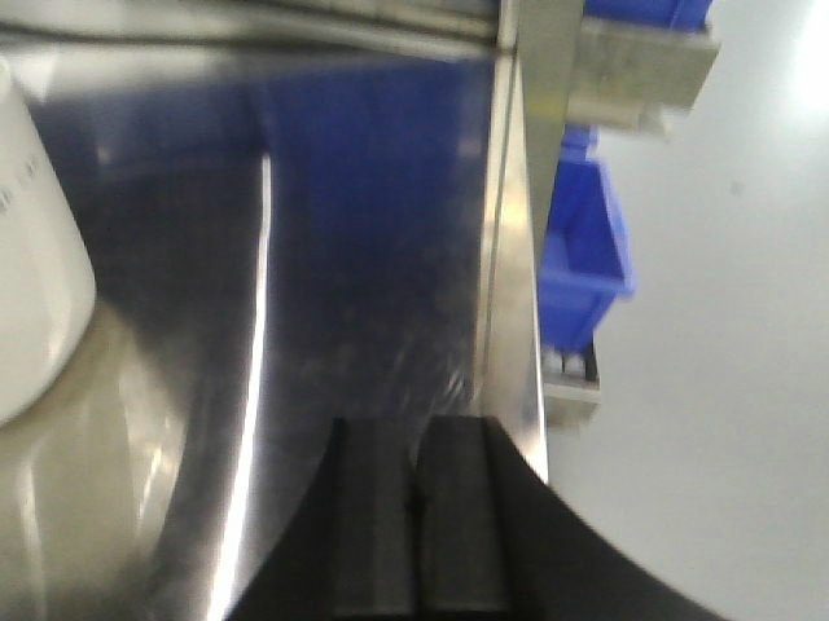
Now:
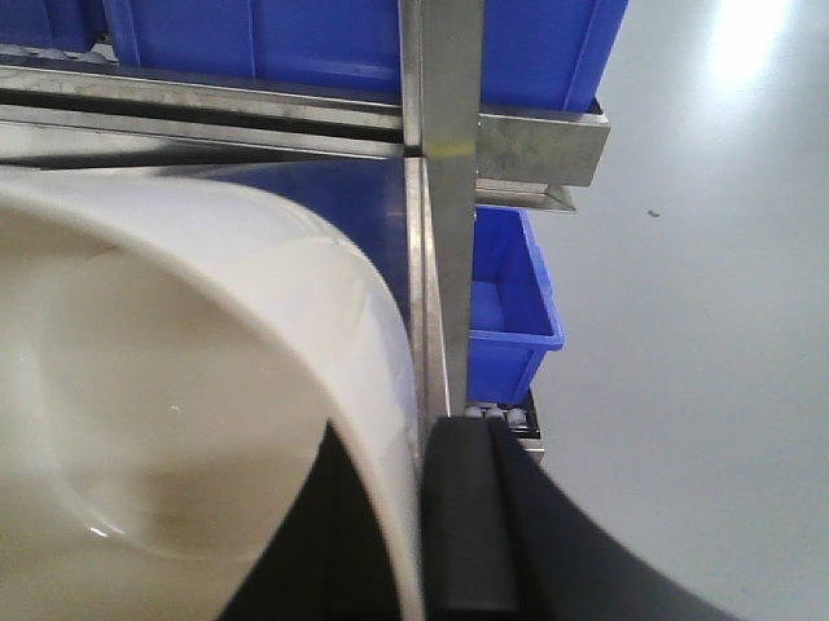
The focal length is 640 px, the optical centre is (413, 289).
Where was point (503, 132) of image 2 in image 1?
[603, 45]
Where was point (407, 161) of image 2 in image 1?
[499, 61]
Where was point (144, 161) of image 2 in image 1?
[234, 47]
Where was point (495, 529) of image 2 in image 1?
on the gripper
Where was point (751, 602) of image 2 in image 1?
[800, 584]
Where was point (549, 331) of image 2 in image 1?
[618, 285]
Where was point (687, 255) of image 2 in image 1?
[770, 232]
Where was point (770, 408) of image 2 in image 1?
out of view
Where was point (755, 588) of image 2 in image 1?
[805, 571]
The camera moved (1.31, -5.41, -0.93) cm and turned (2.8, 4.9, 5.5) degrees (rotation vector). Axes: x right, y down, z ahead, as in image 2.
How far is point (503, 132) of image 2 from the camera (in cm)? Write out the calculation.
In image 1: (603, 45)
Lens distortion: small
Corrected for the turn = (603, 45) rotated by (-2.8, -4.9, -5.5) degrees = (520, 71)
Shift in y = 71 - 132 = -61 px
Pixels from centre = 71 - 289 = -218 px
Depth = (focal length × move down - pixels from centre × move ahead) / shift = (640 × (-5.41) - (-218) × (-0.93)) / (-61) = (-3462.4 - 202.74) / (-61) = -3665.14 / (-61) = 60.1 cm
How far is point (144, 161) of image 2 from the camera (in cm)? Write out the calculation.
In image 1: (234, 47)
Lens distortion: small
Corrected for the turn = (234, 47) rotated by (-2.8, -4.9, -5.5) degrees = (156, 97)
Shift in y = 97 - 161 = -64 px
Pixels from centre = 97 - 289 = -192 px
Depth = (focal length × move down - pixels from centre × move ahead) / shift = (640 × (-5.41) - (-192) × (-0.93)) / (-64) = (-3462.4 - 178.56) / (-64) = -3640.96 / (-64) = 56.9 cm
